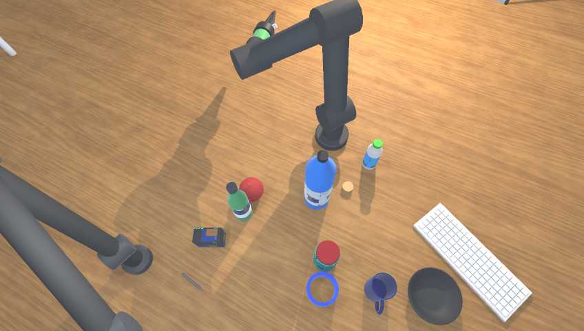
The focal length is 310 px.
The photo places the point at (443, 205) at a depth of 42.1 in.
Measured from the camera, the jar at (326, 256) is 35.1 in away.
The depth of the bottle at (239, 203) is 36.8 in.
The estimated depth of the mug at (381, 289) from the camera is 37.9 in.
